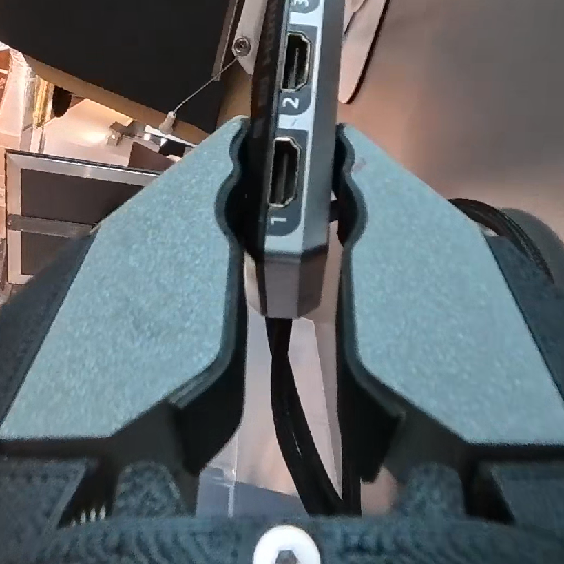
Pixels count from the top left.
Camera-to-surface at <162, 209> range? 0.099m.
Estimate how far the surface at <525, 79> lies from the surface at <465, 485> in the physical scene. 0.156m.
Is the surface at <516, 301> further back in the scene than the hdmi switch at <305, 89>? No.
